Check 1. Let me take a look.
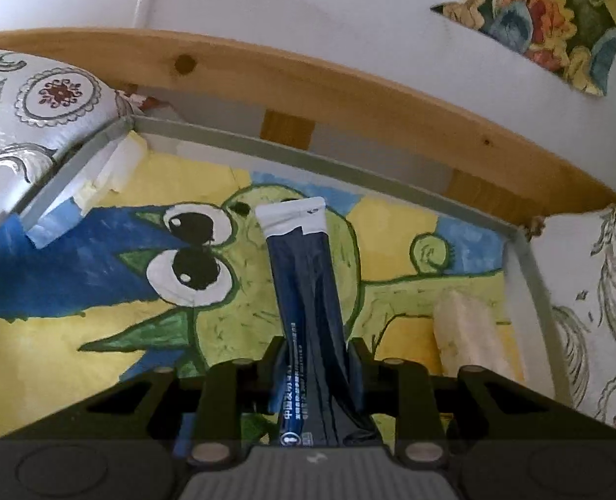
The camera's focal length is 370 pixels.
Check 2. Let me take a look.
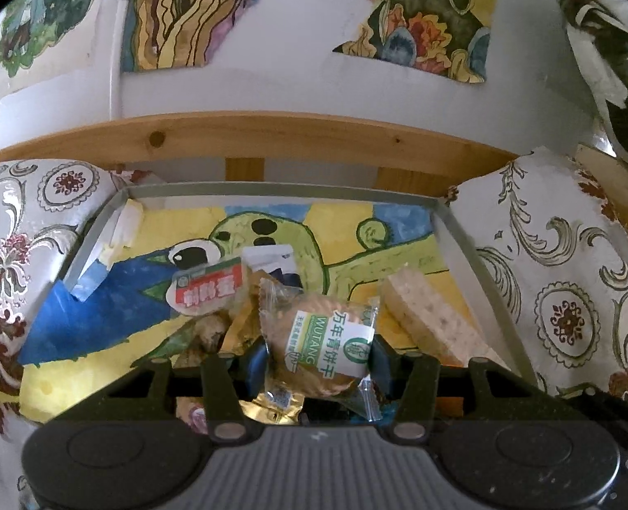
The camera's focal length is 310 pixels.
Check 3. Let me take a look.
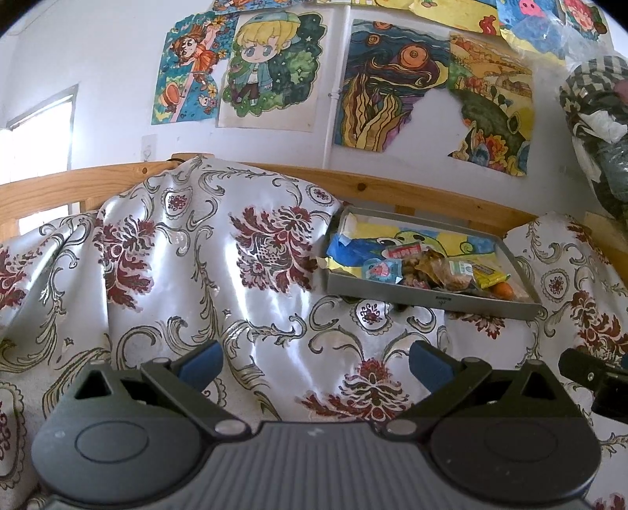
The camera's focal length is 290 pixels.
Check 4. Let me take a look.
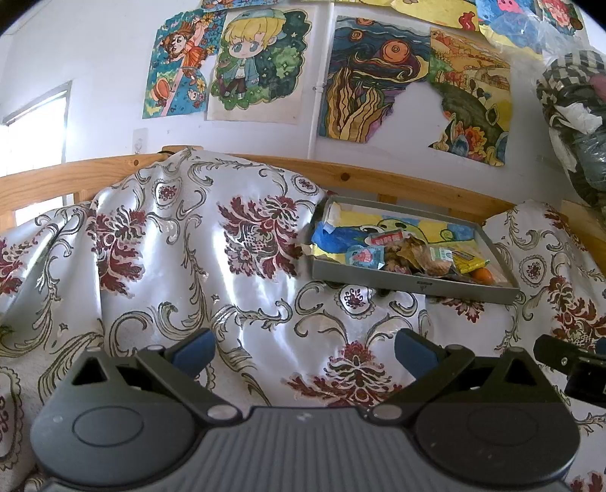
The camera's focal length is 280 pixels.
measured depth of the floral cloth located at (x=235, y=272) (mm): 372
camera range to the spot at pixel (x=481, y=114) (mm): 570
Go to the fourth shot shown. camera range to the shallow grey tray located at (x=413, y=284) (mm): 391
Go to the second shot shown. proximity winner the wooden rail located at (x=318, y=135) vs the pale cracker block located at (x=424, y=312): pale cracker block
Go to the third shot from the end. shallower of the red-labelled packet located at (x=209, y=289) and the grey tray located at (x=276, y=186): red-labelled packet
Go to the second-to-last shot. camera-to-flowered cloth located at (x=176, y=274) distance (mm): 351
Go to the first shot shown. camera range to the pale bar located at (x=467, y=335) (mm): 193
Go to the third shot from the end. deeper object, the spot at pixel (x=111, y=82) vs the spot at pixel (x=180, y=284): spot at pixel (x=111, y=82)
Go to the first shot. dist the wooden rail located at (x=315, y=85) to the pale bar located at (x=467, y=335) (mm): 233
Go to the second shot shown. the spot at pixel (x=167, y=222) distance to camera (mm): 286
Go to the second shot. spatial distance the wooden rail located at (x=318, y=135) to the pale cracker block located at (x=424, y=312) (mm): 231
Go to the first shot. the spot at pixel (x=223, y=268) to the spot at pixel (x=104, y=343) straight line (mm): 88
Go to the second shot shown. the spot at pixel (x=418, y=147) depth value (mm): 348
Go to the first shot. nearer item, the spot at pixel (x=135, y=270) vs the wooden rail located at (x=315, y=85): spot at pixel (x=135, y=270)
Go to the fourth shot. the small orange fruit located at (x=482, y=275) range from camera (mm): 385
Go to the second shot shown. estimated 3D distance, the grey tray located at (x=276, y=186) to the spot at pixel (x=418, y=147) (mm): 185
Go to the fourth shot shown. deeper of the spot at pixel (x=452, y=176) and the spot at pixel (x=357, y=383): spot at pixel (x=452, y=176)
